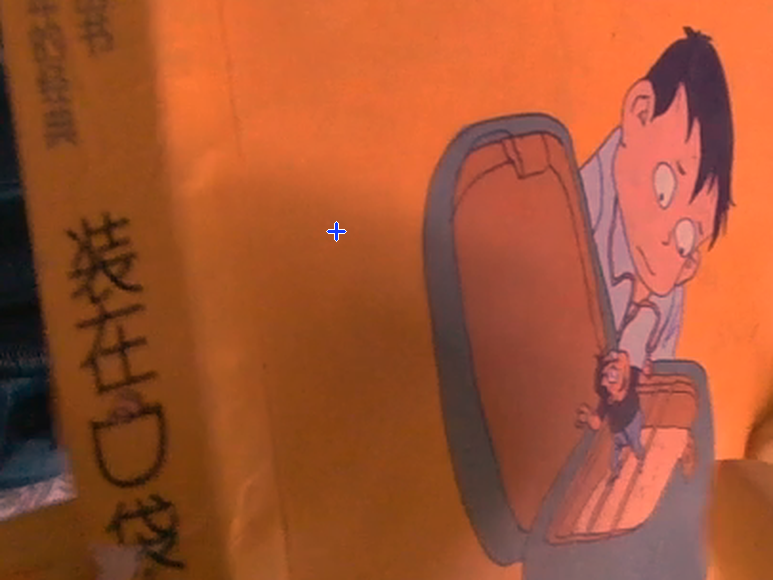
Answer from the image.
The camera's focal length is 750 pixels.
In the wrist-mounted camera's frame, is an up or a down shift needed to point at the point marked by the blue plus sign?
up
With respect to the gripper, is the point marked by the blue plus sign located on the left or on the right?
left
